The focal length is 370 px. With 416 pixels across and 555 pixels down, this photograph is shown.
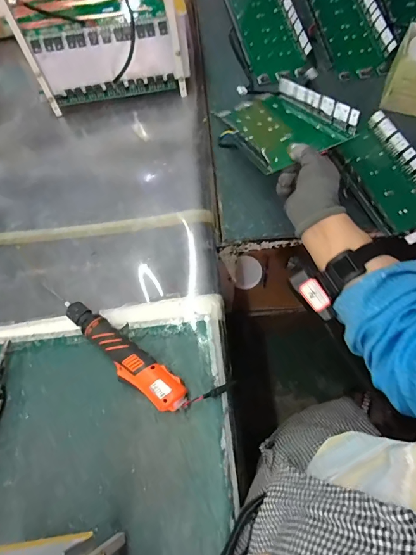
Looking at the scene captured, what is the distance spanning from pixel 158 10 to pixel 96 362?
0.610m

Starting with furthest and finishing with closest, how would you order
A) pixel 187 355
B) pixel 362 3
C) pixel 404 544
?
pixel 362 3, pixel 187 355, pixel 404 544

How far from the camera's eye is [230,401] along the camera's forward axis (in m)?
0.547

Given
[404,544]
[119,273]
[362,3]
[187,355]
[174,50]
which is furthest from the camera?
[362,3]

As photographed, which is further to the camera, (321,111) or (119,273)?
(119,273)

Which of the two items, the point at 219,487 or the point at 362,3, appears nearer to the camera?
the point at 219,487

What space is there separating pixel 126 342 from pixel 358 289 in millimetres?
334

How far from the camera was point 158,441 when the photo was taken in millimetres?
536

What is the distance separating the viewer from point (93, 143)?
0.846 metres

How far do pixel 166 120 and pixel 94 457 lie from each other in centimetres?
68.5

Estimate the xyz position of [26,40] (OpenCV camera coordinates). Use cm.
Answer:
(-32.0, -41.6, 66.5)

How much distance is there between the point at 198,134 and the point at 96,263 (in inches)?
12.87

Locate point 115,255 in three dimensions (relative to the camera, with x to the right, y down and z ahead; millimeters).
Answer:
(-162, -39, 653)

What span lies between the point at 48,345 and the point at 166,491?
288mm

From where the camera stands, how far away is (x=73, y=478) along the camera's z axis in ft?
1.682

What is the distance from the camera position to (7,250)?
26.50 inches

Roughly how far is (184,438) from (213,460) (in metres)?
0.051

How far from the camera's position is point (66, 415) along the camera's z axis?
547 millimetres

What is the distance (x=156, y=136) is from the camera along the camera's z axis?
0.850 metres

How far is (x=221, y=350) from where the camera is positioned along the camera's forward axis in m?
0.579

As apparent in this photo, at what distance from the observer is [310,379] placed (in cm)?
127.6

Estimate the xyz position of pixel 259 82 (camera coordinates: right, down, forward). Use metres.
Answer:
(0.111, -0.423, 0.816)
